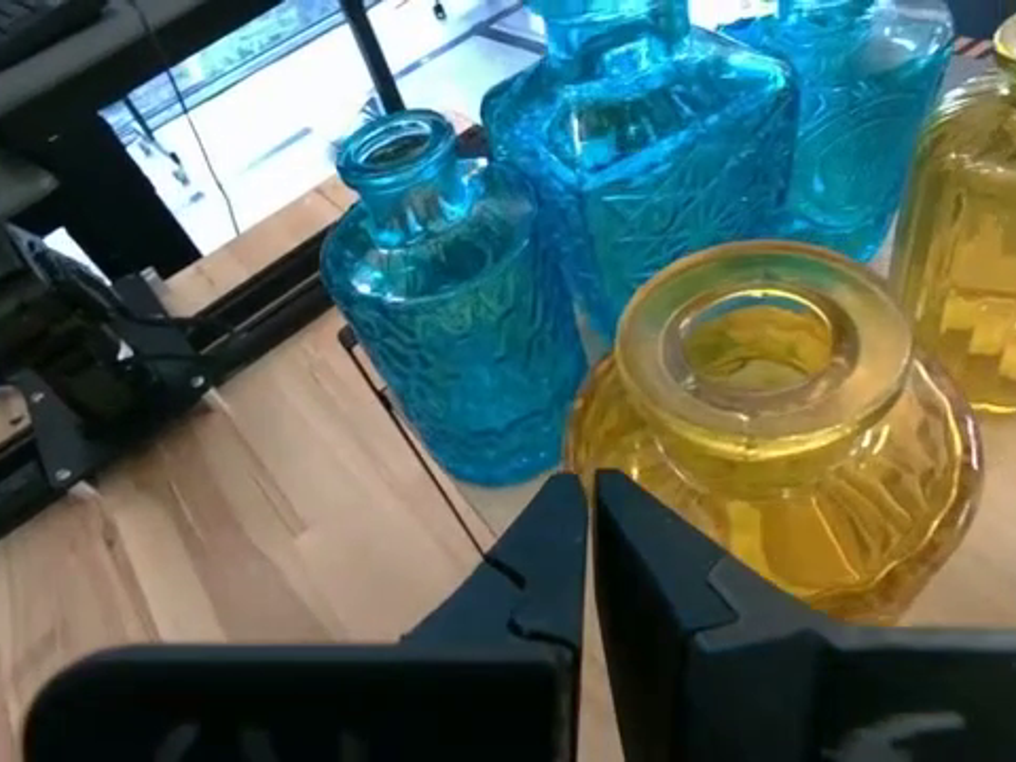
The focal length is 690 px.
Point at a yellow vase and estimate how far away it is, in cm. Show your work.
Pixel: (767, 405)
Endpoints: (622, 320), (972, 508)
Apparent size = sqrt((972 - 622)^2 + (508 - 320)^2) = 397 px
Actual size ≈ 6.4 cm
Depth = focal length * actual size / apparent size = 690 * 6.4 / 397 = 11.1 cm
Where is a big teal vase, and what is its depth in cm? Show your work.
Pixel: (644, 125)
Endpoints: (537, 194), (745, 48)
Apparent size = sqrt((745 - 537)^2 + (194 - 48)^2) = 254 px
Actual size ≈ 6.4 cm
Depth = focal length * actual size / apparent size = 690 * 6.4 / 254 = 17.4 cm
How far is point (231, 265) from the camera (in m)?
0.634
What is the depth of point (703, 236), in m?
0.188
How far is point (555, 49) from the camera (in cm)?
17.1
